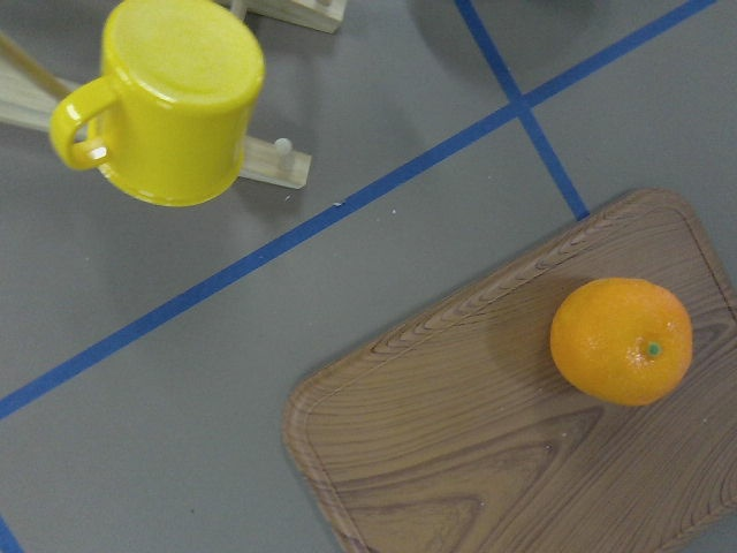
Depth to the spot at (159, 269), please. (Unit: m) 0.322 m.
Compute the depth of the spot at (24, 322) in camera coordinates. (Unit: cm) 31.2 cm.
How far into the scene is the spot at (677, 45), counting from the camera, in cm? 36.5 cm.
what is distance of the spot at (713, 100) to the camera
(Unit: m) 0.367 m.
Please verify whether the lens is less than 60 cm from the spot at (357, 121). Yep.
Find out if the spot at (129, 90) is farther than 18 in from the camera Nope.
